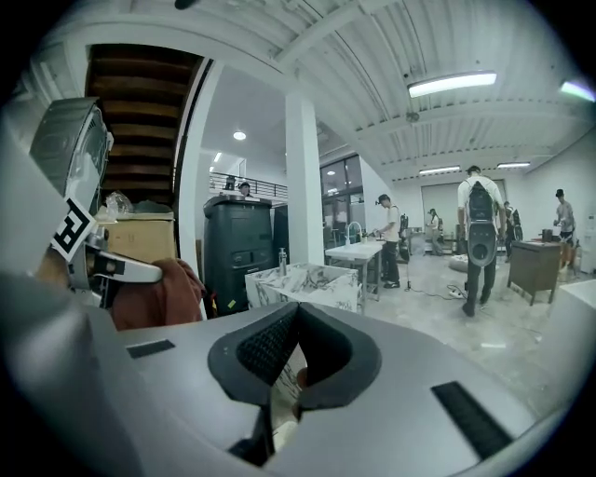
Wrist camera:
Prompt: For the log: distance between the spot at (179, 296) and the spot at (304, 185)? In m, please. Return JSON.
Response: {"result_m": 1.091}

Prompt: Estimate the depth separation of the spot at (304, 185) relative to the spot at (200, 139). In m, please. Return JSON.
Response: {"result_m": 0.386}

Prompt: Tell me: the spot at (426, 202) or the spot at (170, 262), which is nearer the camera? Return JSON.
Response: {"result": "spot at (170, 262)"}

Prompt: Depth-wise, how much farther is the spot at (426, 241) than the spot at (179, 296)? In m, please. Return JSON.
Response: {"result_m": 3.724}

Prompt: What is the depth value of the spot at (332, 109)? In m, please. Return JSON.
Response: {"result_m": 1.630}

